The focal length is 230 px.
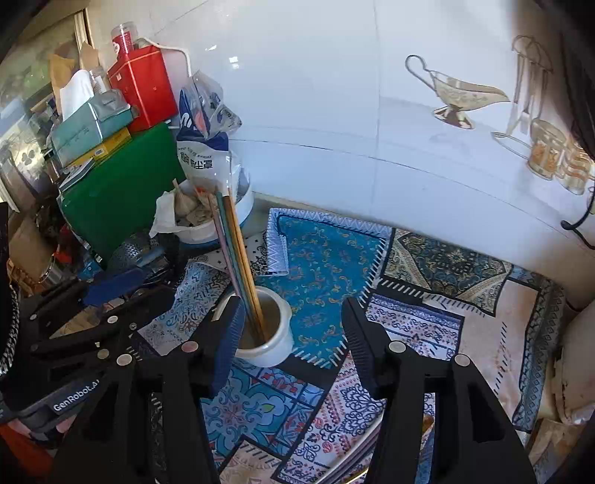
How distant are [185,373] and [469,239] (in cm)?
39.9

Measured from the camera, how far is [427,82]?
0.18 metres

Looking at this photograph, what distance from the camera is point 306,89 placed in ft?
0.88

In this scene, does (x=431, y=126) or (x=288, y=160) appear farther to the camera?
(x=288, y=160)

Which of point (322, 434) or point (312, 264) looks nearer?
point (322, 434)

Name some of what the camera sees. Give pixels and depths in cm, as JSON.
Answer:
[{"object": "cup", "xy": [281, 344], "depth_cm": 24.4}]

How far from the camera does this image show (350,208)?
39.2cm

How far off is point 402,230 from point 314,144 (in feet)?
0.65

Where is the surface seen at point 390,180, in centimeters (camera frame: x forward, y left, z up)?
(31.1, -14.8, 9.7)

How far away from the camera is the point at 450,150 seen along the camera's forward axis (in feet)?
0.73

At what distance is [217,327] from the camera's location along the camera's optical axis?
8.9 centimetres

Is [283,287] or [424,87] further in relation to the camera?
[283,287]

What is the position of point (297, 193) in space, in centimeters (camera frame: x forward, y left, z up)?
(43.1, -1.3, 10.1)

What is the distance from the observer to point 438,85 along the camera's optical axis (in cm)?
17.3

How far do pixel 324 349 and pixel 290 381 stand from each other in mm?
67

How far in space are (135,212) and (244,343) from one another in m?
0.35

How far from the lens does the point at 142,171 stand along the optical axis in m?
0.38

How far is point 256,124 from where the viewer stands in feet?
1.17
